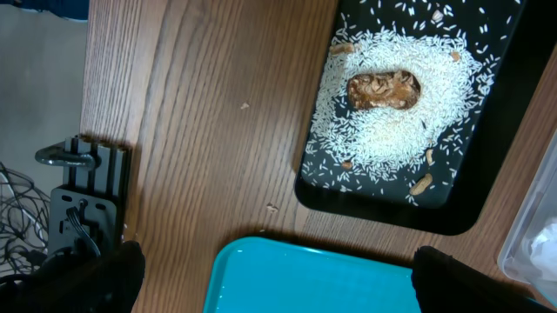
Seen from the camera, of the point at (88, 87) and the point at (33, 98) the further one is the point at (33, 98).
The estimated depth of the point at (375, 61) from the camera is 0.27 m.
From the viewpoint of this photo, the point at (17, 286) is 0.22 m away.
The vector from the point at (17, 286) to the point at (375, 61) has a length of 0.36 m.
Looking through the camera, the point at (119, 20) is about 0.27 m away.
